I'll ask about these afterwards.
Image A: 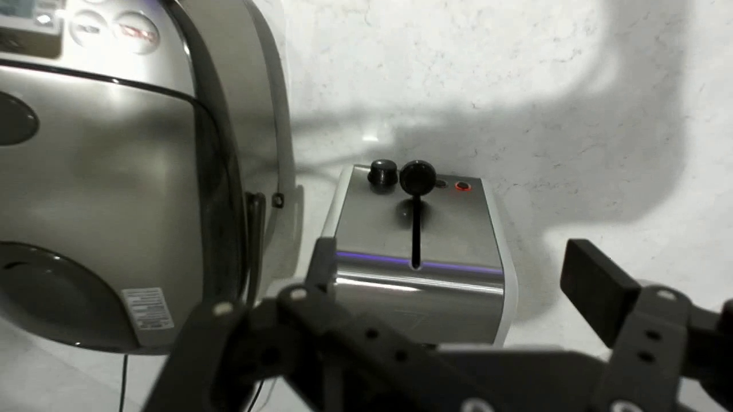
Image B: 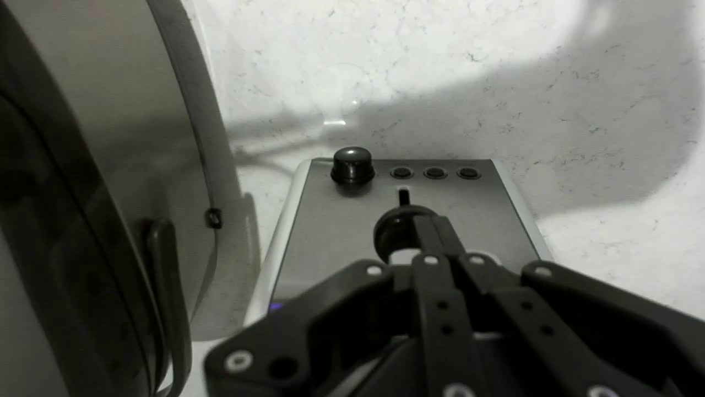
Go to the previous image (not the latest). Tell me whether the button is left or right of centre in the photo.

left

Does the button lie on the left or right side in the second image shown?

right

